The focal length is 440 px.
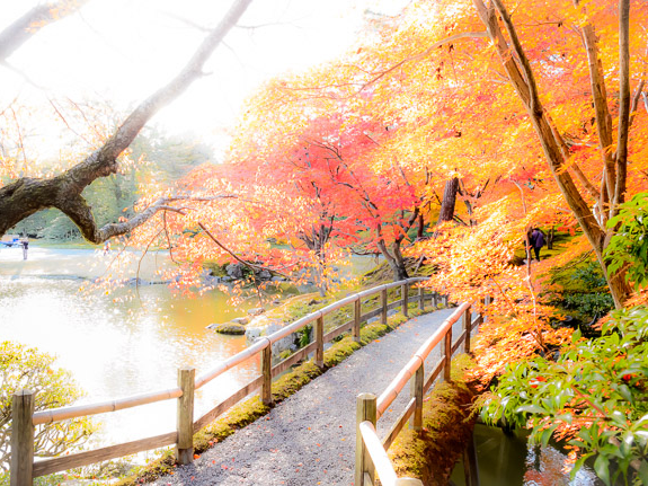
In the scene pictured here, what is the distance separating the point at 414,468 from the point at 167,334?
1128 cm

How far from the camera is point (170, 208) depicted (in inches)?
200

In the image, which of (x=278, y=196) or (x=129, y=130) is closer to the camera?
(x=129, y=130)

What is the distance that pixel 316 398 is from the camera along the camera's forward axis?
18.2 ft

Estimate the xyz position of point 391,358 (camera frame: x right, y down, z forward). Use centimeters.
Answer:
(111, 191, 736)

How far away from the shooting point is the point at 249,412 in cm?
500

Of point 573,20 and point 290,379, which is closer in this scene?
point 573,20

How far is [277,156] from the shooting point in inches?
458

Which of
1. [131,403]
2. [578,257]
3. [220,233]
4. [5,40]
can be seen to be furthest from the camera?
[578,257]

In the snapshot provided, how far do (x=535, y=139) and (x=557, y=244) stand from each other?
29.2 ft

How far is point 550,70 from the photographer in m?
7.06

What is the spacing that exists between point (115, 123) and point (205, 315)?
7418 millimetres

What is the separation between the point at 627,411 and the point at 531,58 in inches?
247

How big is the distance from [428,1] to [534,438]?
545 centimetres

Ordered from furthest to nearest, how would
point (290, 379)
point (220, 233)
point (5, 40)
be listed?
point (220, 233), point (290, 379), point (5, 40)

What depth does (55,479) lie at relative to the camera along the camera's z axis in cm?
548

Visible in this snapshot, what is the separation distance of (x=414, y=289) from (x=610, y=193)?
30.1 ft

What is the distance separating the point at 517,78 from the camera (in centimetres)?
393

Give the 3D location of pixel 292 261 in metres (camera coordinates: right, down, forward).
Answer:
(-0.82, 0.46, 11.26)

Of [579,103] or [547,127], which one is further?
[579,103]

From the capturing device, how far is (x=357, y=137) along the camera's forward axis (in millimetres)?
11485

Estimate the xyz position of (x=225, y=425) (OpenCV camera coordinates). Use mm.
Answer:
(-1053, 1954, 4658)

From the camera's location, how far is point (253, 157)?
1211 cm
